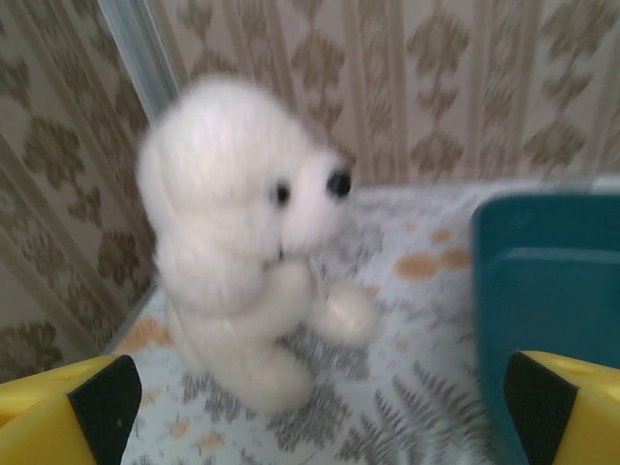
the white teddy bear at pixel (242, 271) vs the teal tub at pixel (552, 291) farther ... the teal tub
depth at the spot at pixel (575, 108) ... 44.0 cm
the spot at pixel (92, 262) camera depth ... 41.6 cm
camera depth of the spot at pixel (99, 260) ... 42.5 cm
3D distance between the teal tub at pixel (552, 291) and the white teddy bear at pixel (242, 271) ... 26.4 cm
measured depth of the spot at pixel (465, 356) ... 28.5 cm
